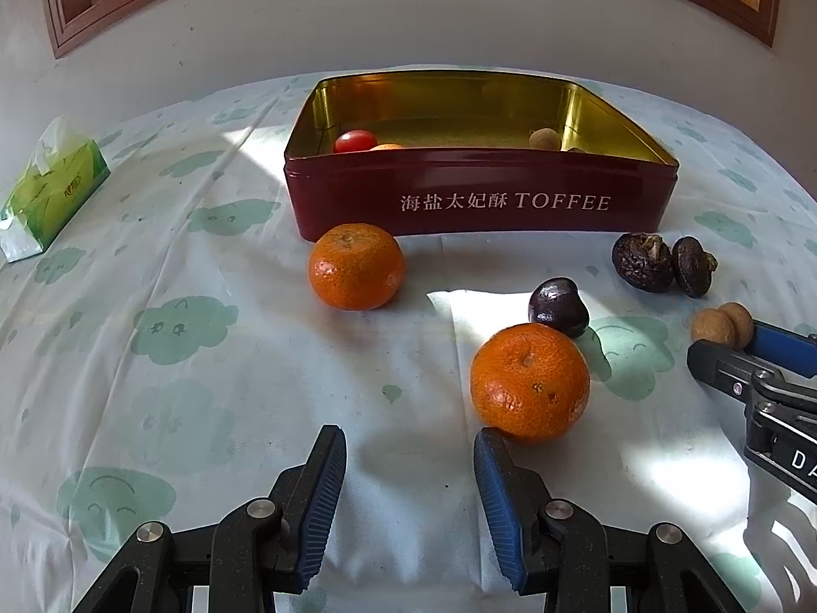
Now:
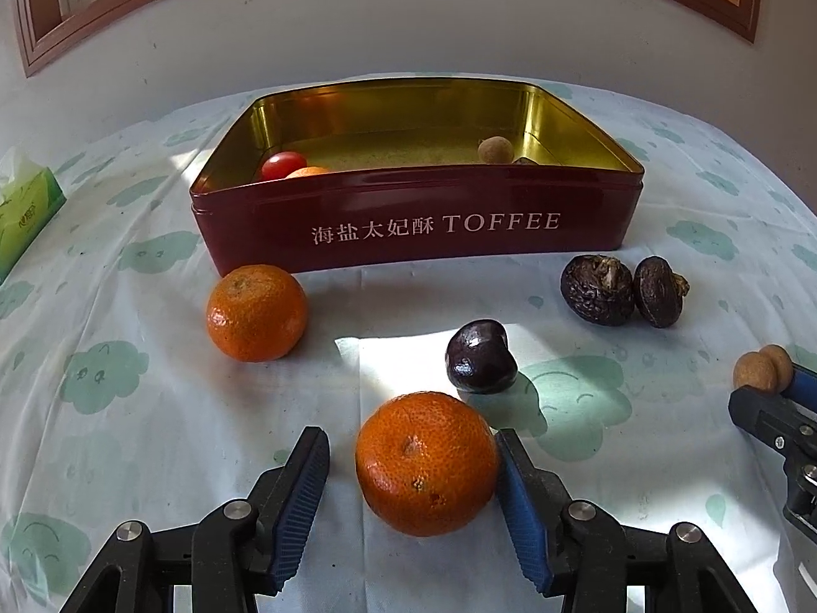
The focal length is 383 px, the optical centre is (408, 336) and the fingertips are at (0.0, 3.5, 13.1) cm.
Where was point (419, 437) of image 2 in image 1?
[535, 350]
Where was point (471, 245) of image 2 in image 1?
[536, 221]
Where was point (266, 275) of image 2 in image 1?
[372, 231]
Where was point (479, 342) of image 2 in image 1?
[558, 295]
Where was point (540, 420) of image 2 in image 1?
[605, 364]
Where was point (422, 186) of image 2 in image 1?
[489, 165]
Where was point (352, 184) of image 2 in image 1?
[428, 159]
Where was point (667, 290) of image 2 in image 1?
[700, 264]
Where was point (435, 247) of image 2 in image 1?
[506, 220]
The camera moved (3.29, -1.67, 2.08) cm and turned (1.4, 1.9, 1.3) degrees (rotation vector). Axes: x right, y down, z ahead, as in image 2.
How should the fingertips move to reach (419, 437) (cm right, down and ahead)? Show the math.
Match in image 1: (535, 350)
Lens distortion: small
Without the rotation = (535, 350) rotated by (-1.4, -1.9, -1.3) degrees = (522, 356)
Shift in x = 522 - 419 = 103 px
Pixels from centre = 522 - 408 = 114 px
Depth = (focal length × move right - pixels from centre × move ahead) / shift = (383 × 3.29 - 114 × 2.08) / 103 = (1260.07 - 237.12) / 103 = 1022.95 / 103 = 9.9 cm
Right of the camera = (x - centre x) × depth / focal length = (419 - 408) × 9.9 / 383 = 0.3 cm
Down from the camera = (y - centre y) × depth / focal length = (437 - 336) × 9.9 / 383 = 2.6 cm
Offset = (right, down, depth) - fingertips = (0.3, 2.6, 9.9) - (0.0, 3.5, 13.1) = (0.3, -0.9, -3.2) cm
Between the fingers? maybe
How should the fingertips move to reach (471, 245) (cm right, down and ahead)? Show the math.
Match in image 1: (536, 221)
Lens distortion: too large to triangulate
Estimated depth ≈ 18.4 cm
Right of the camera = (x - centre x) × depth / focal length = (471 - 408) × 18.4 / 383 = 3.0 cm
Down from the camera = (y - centre y) × depth / focal length = (245 - 336) × 18.4 / 383 = -4.4 cm
Offset = (right, down, depth) - fingertips = (3.0, -4.4, 18.4) - (0.0, 3.5, 13.1) = (3.0, -7.9, 5.3) cm
Between the fingers? no
